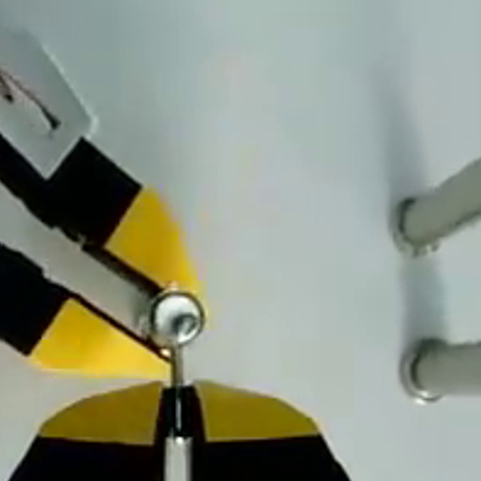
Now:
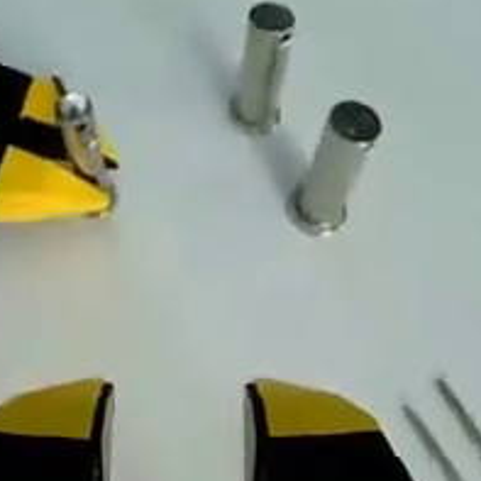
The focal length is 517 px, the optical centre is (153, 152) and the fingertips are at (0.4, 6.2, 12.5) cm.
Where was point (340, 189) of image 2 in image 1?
[473, 386]
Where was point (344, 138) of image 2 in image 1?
out of view
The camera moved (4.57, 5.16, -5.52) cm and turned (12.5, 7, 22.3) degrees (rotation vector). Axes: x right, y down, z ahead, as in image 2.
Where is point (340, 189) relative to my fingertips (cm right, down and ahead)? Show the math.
Match in image 1: (473, 386)
Lens distortion: too large to triangulate
Depth ≈ 18.8 cm
Right of the camera ≈ 7.2 cm
Down from the camera ≈ 1.4 cm
Offset = (right, down, depth) − fingertips = (7.2, 1.4, 18.8) − (0.4, 6.2, 12.5) = (6.8, -4.8, 6.3) cm
Between the fingers? no
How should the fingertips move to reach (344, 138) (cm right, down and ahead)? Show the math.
Match in image 1: out of view, so can't triangulate
Depth ≈ 16.6 cm
Right of the camera ≈ 6.5 cm
Down from the camera ≈ -0.5 cm
Offset = (right, down, depth) − fingertips = (6.5, -0.5, 16.6) − (0.4, 6.2, 12.5) = (6.1, -6.7, 4.1) cm
Between the fingers? no
